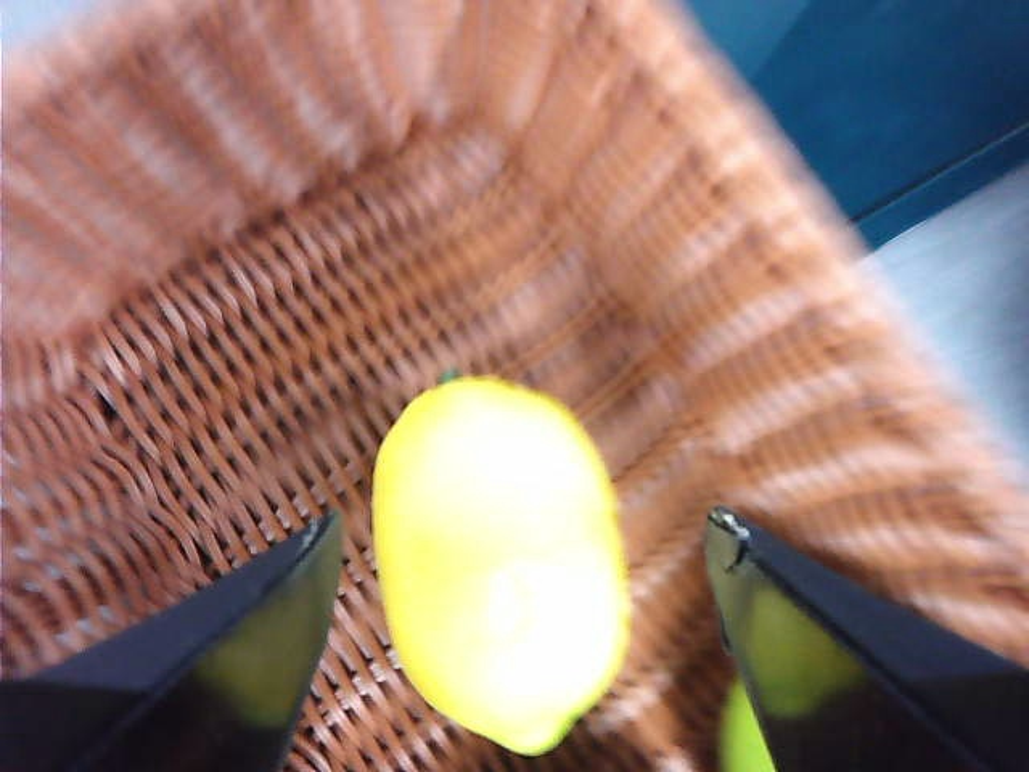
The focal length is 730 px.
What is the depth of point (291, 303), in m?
0.204
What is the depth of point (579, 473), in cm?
15.7
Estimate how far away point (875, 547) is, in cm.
17.8
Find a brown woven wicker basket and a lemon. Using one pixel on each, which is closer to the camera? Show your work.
Brown woven wicker basket: at (283, 209), depth: about 20.8 cm
Lemon: at (531, 486), depth: about 15.0 cm
Depths: 15.0 < 20.8
Closer: lemon
